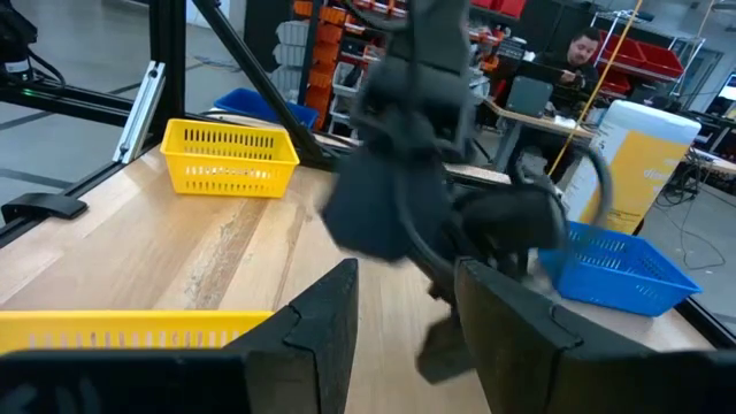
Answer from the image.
- how wide the yellow tray @ x=228, y=160 is? I need it in centimeters. No need to be exact. Number only.
= 15
- Give me the direct distance from the blue tray @ x=619, y=275 to the yellow tray @ x=228, y=160. I need it in centimeters. No need to be exact. Number only.
= 46
